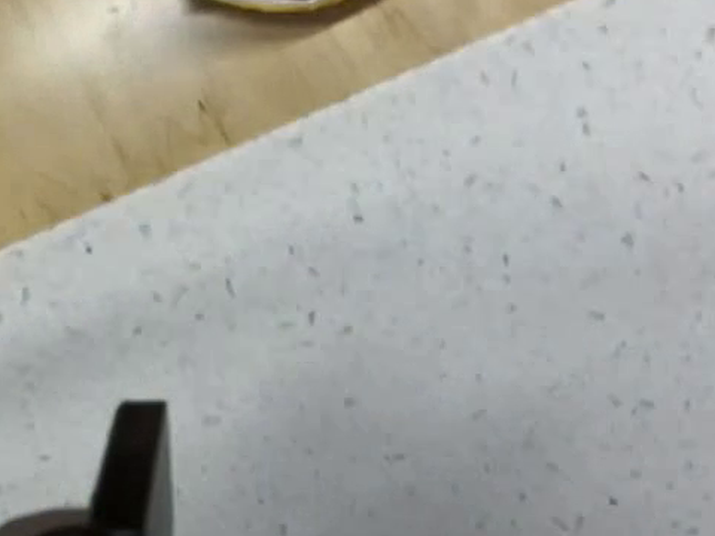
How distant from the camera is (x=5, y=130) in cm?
39.3

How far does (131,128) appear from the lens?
39.2cm

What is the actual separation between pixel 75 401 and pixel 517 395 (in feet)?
0.323

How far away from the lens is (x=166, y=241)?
23.6 centimetres

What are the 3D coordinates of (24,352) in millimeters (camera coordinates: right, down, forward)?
(-75, 19, 238)

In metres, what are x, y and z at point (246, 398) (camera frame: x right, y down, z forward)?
(-0.025, 0.029, 0.241)

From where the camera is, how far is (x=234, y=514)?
0.804 feet

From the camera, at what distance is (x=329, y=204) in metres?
0.235

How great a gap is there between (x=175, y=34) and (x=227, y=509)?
20.2 cm

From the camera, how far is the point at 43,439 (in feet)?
0.792

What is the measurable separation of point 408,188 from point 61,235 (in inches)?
2.99

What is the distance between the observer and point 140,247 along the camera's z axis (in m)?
0.236

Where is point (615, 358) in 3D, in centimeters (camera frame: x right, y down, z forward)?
(5.5, 2.0, 24.1)

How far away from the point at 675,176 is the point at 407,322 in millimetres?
63

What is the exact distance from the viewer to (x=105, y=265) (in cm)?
23.6

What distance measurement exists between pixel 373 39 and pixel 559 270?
0.173 metres

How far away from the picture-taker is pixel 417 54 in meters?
0.387

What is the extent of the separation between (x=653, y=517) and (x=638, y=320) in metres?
0.045
